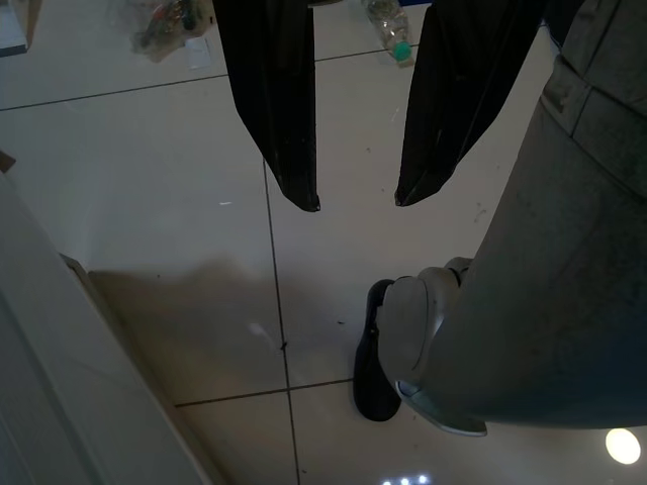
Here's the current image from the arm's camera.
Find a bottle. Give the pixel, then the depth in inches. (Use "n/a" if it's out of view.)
(389, 25), 27.6 inches
